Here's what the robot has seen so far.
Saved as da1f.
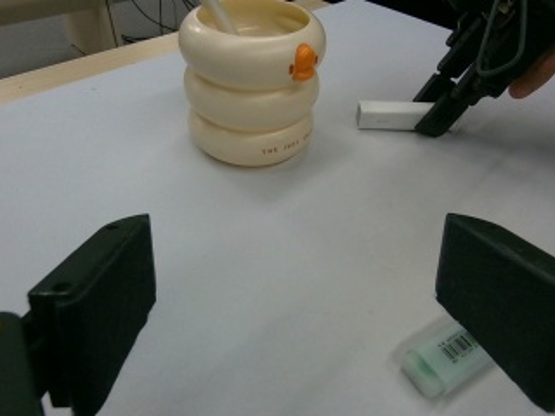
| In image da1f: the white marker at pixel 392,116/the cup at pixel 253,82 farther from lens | The white marker |
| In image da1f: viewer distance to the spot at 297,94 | 10.2 inches |
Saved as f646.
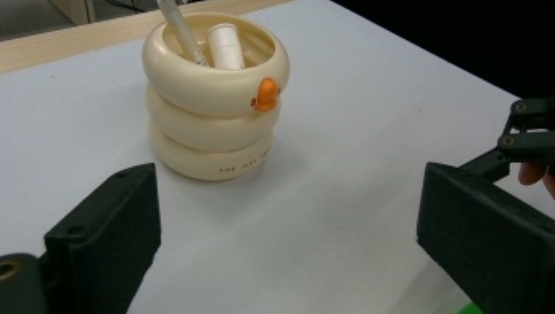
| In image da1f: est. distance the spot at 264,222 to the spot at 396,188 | 4.3 inches |
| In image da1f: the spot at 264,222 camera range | 10.1 inches |
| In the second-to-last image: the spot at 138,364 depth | 7.2 inches |
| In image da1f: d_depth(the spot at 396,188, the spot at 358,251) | 1.9 inches |
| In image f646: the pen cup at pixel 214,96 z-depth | 8.3 inches |
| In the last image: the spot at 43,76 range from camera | 12.8 inches |
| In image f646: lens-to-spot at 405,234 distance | 11.0 inches |
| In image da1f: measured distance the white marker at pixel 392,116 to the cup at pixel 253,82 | 5.8 inches |
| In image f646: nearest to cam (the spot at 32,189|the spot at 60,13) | The spot at 32,189 |
